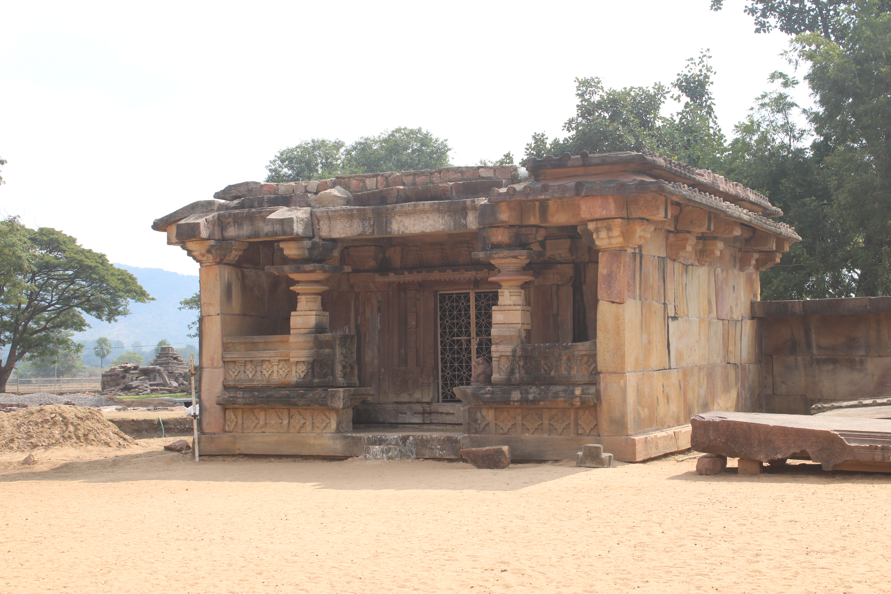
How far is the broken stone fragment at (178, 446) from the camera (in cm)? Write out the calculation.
Opposite edges: (164, 450), (189, 443)
Actual span ≈ 37.0 cm
Apparent span = √((189 − 164)² + (450 − 443)²) = 26 px
Focal length ≈ 870 px
Distance from the camera = focal length × actual span ÷ apparent span = 870 × 37.0 ÷ 26 = 1238.1 cm
